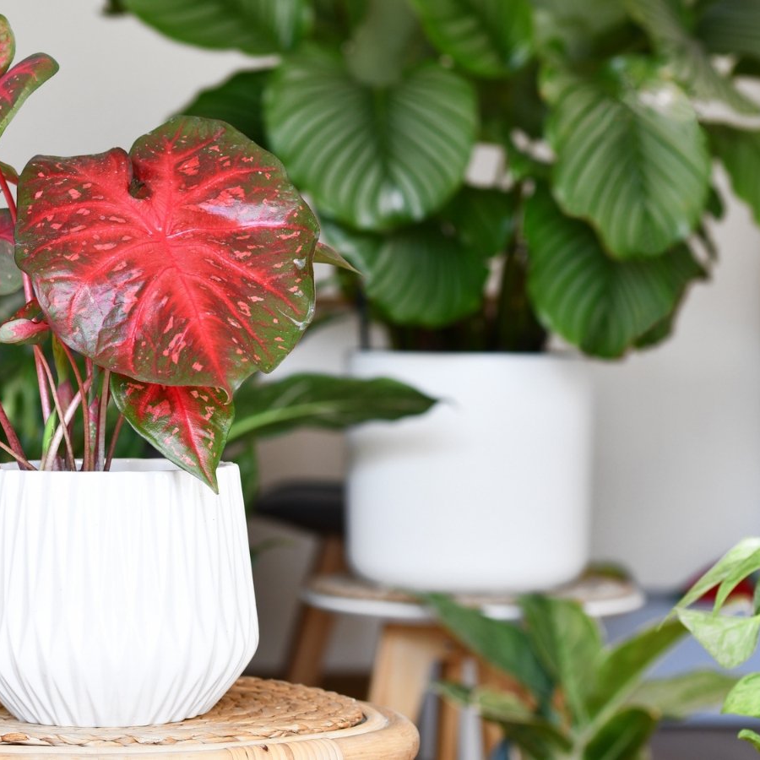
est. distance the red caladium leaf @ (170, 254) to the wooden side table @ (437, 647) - 115.5 centimeters
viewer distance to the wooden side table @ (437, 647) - 200.7 centimeters
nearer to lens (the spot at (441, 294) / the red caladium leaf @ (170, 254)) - The red caladium leaf @ (170, 254)
